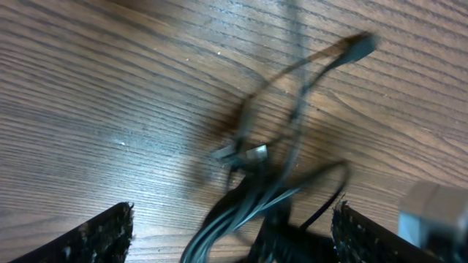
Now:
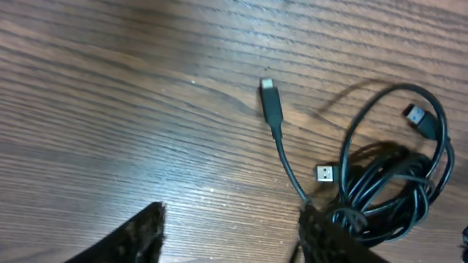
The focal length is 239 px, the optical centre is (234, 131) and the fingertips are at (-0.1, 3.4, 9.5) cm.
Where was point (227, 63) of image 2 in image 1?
[256, 36]
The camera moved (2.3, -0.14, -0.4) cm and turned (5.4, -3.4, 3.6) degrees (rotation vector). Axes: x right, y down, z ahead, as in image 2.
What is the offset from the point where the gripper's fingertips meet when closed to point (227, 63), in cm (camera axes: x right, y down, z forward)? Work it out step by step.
Match in image 1: (256, 36)
Lens distortion: small
Without the rotation = (256, 36) rotated by (-5.4, 3.4, -3.6) degrees = (264, 59)
Shift in x = 264 - 227 = 37 px
Pixels from centre = 264 - 234 = 30 px
Depth = (focal length * move right - pixels from centre * move ahead) / shift = (239 * 2.3 - 30 * (-0.4)) / 37 = (549.7 - (-12)) / 37 = 561.7 / 37 = 15.2 cm
Right of the camera = (x - centre x) * depth / focal length = (227 - 234) * 15.2 / 239 = -0.4 cm
Down from the camera = (y - centre y) * depth / focal length = (63 - 131) * 15.2 / 239 = -4.3 cm
From the fingertips = (right, down, depth) - fingertips = (-0.4, -4.3, 15.2) - (-0.1, 3.4, 9.5) = (-0.3, -7.7, 5.7) cm
Would closing now pinch that exact spot? no
